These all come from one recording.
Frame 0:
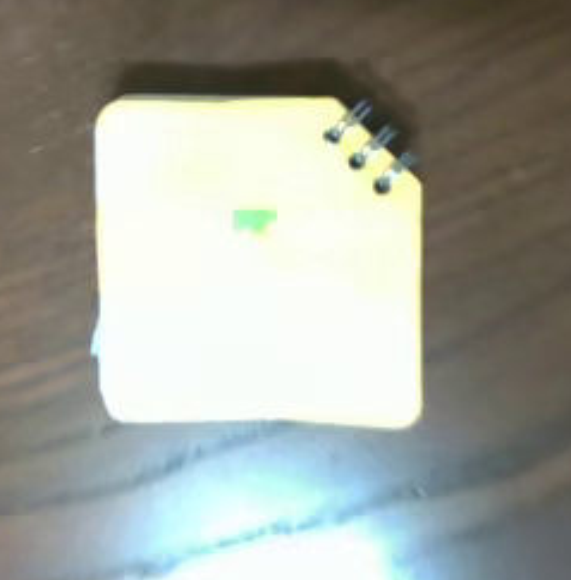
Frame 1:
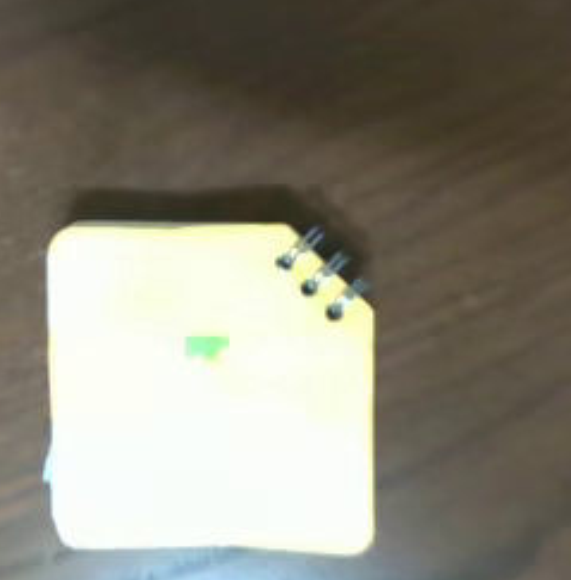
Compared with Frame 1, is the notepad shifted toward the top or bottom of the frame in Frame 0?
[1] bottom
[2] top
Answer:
[2] top
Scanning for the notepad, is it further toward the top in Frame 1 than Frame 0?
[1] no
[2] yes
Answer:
[1] no
